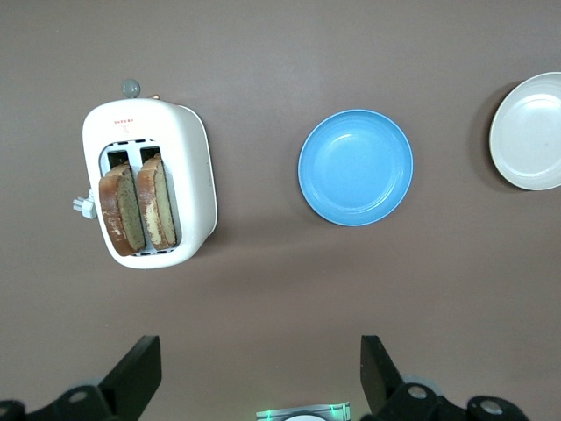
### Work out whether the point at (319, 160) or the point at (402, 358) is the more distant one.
point at (402, 358)

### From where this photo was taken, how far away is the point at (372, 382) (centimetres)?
12.8

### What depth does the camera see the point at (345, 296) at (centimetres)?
65.3

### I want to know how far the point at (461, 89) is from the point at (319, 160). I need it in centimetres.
27.4

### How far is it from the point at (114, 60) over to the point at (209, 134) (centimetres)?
19.0

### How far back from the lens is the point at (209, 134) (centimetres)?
57.9

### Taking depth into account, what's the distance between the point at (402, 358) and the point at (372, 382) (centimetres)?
63.9

